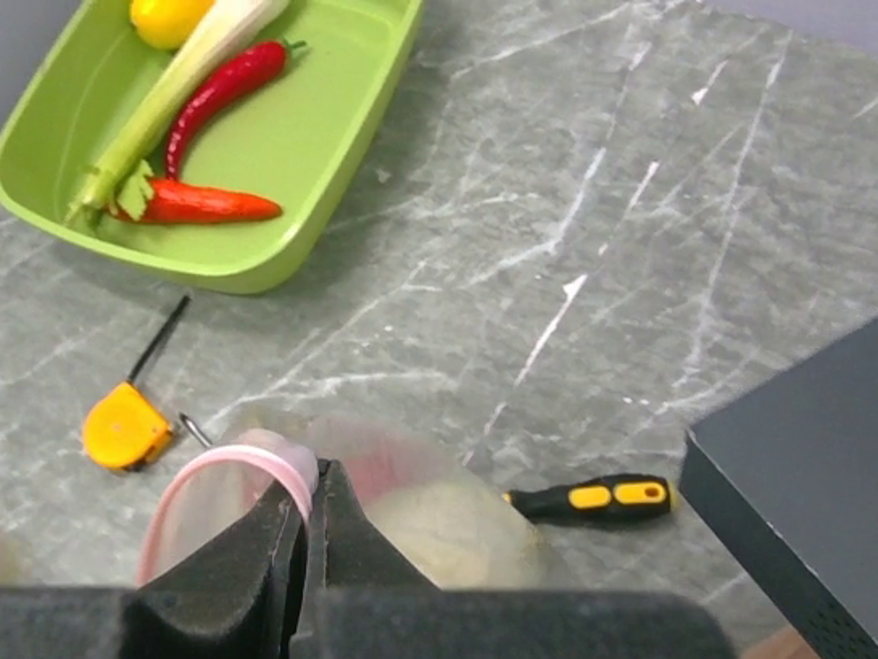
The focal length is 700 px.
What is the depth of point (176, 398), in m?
0.530
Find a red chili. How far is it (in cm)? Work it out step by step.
Location: (250, 71)
Endpoints: (166, 156), (278, 40)
Span in the image = sqrt((278 - 166)**2 + (156 - 40)**2) = 161 px
Actual span ~ 13.9 cm
Depth = focal length * actual span / span in the image = 700 * 13.9 / 161 = 60.4 cm
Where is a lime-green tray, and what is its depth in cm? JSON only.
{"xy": [284, 144], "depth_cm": 59.1}
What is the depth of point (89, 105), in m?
0.608
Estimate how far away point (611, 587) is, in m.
0.431
